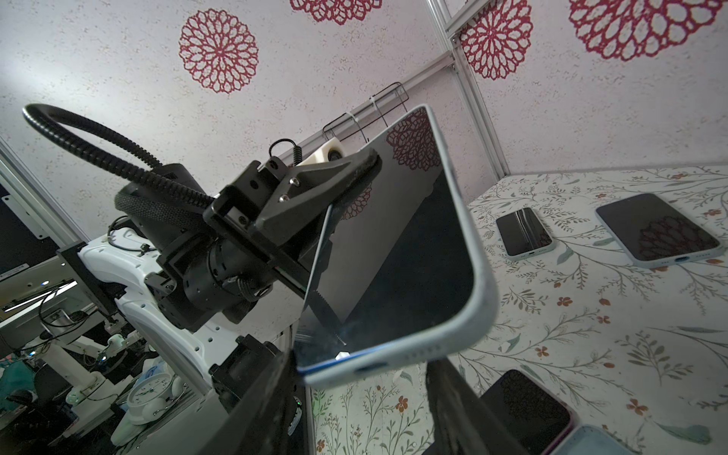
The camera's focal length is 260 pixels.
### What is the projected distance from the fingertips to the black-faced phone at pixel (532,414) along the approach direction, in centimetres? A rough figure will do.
8 centimetres.

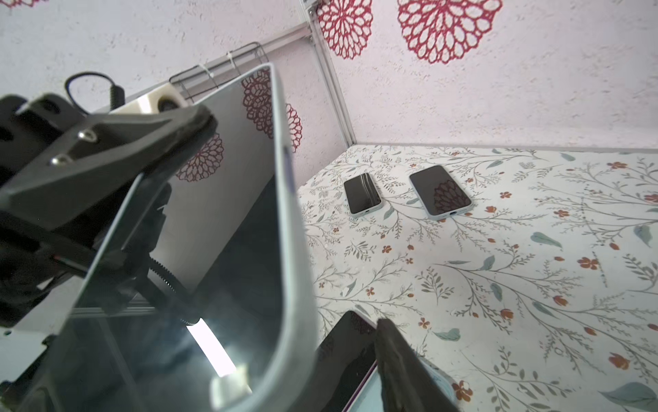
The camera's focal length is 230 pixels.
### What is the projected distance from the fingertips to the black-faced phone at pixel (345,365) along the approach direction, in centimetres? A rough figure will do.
10 centimetres.

